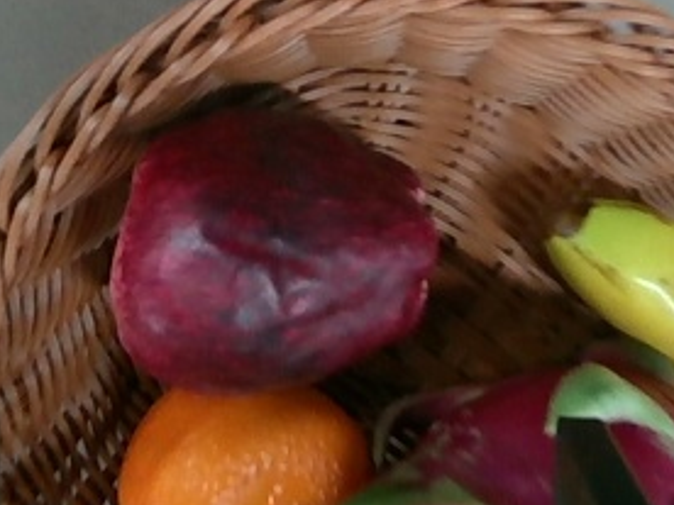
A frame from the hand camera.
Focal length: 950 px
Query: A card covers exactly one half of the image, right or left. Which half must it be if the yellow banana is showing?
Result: Left
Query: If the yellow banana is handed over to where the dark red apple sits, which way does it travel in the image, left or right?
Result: Left
